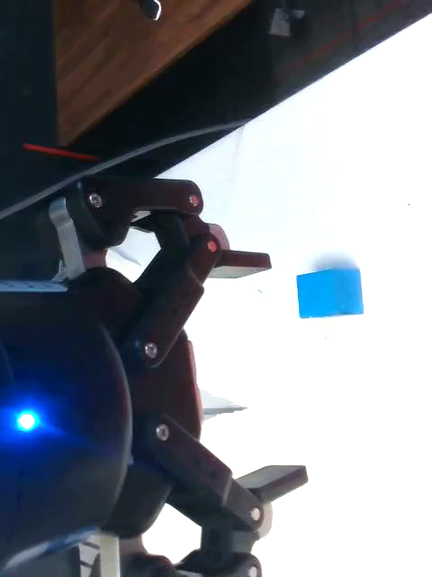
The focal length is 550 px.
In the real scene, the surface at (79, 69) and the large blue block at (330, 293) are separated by 88.7 cm, point to point.
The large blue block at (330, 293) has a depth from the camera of 57.1 cm.
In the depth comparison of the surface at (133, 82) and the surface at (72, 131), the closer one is the surface at (133, 82).
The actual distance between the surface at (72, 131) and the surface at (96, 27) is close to 21.7 cm.
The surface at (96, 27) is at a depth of 114.2 cm.
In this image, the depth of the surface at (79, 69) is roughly 119.8 cm.
